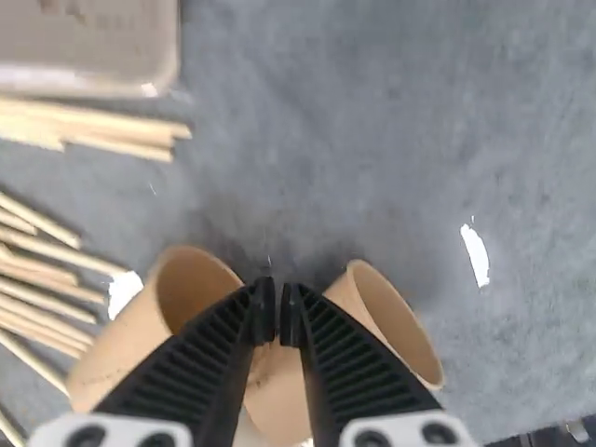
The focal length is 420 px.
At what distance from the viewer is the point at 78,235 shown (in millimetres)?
242

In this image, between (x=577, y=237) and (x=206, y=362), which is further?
(x=577, y=237)

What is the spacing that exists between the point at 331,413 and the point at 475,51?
203 millimetres

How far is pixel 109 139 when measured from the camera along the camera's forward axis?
0.734 feet

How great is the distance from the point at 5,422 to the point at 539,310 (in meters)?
0.35

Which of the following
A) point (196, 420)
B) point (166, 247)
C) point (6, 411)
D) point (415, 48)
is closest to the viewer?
point (196, 420)

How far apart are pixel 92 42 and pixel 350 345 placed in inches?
8.08

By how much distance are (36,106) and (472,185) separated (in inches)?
9.46

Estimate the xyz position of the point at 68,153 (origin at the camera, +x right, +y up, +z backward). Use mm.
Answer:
(-130, 39, -230)

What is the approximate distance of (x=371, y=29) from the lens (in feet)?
0.71

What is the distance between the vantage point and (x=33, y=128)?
225 millimetres

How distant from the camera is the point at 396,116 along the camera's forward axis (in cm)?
22.7

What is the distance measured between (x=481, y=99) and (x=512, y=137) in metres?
0.03

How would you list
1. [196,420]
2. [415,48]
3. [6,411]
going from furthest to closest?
[6,411] > [415,48] > [196,420]

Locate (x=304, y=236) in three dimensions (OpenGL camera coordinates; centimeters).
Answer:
(-0.2, -0.7, -24.4)

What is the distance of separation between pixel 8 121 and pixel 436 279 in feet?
0.83

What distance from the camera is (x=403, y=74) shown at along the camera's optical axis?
0.726ft

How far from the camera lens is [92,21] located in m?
0.21

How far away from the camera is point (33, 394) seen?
0.27 metres

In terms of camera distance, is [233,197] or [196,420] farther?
[233,197]

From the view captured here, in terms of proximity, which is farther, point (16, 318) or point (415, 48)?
point (16, 318)

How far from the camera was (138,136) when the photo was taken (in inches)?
8.87

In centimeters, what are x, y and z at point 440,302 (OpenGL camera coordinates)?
(8.2, -4.8, -25.7)
